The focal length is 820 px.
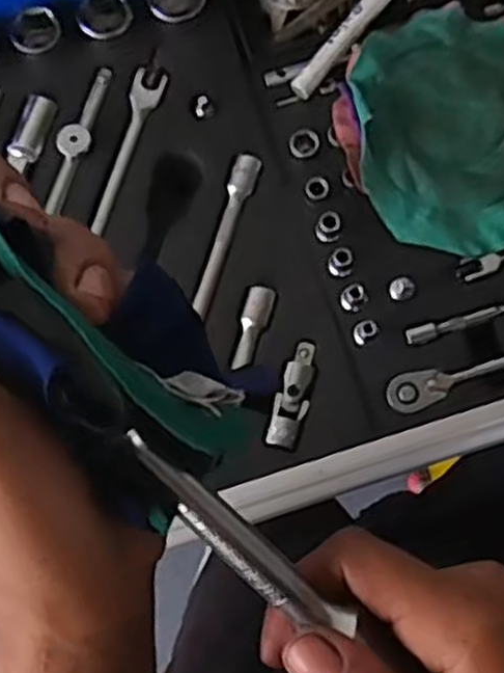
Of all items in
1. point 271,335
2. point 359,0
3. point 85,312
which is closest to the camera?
point 85,312

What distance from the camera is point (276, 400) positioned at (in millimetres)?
530

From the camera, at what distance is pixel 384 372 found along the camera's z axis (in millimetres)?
535

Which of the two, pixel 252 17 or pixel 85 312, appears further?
pixel 252 17

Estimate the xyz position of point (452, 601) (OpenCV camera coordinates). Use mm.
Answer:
(62, 82, 242)

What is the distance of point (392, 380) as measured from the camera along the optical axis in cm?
53.3

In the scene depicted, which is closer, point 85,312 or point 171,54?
point 85,312

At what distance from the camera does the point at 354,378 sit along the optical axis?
534mm

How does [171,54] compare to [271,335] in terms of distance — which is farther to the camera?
[171,54]

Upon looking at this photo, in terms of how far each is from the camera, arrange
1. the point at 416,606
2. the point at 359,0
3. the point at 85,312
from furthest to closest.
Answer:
the point at 359,0 > the point at 416,606 > the point at 85,312

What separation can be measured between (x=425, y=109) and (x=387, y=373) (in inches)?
7.03

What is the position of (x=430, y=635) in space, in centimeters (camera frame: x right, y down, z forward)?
(5.5, 9.2, 24.1)

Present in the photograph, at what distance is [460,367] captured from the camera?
53.8 centimetres

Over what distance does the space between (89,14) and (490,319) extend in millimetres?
358

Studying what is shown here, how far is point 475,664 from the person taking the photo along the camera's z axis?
0.23 m

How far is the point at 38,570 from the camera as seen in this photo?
21.4 centimetres

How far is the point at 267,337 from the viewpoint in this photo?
54.6 cm

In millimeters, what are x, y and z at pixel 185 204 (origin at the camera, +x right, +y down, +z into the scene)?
(-46, -89, 585)

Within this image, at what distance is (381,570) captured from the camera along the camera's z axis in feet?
0.82

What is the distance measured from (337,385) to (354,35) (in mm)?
241

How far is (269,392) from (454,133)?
212 millimetres

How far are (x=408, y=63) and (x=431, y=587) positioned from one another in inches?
16.73

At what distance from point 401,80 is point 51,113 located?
0.24 metres
